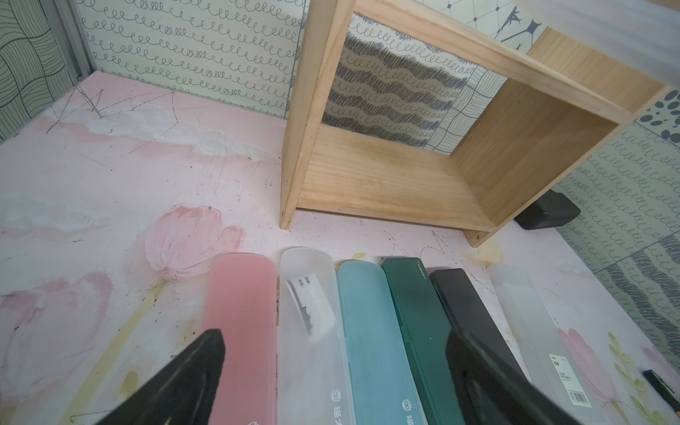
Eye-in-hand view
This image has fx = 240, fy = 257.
Q1. What is the distance that the fingertips are from the pink case at (239, 312)?
A1. roughly 7.9 inches

Q2. Is the dark green case at (423, 321) on the left or right of the gripper as seen in the photo?
A2. From what I can see, right.

Q3. For the light blue case at (383, 385), give the up-or-down offset from the gripper's boresight in the wrist image.
A3. Approximately 7.5 inches down.

Q4. Tell me the sideways distance I'd have to cover to line up with the light blue case at (383, 385).
A4. Best guess: 2.1 inches right.

Q5. What's the remaining forward stroke to the light blue case at (383, 385)?
A5. Estimated 3.4 inches.

